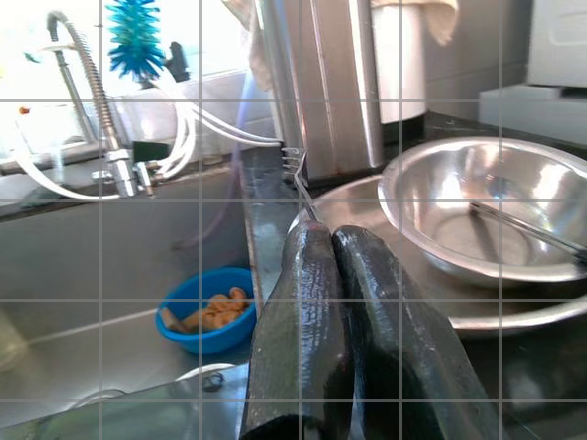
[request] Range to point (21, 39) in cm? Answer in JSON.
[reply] {"result_cm": 48.9}
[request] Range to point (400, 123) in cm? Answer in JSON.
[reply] {"result_cm": 50.3}
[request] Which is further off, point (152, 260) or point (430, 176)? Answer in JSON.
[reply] {"result": "point (152, 260)"}
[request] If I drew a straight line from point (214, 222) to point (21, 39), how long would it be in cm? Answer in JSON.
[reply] {"result_cm": 35.4}
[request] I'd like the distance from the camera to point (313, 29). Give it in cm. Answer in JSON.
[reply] {"result_cm": 34.4}
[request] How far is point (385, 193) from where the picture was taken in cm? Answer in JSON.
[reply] {"result_cm": 20.5}
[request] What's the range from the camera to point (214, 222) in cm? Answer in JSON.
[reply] {"result_cm": 58.9}
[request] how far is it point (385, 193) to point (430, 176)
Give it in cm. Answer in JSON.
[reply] {"result_cm": 5.4}
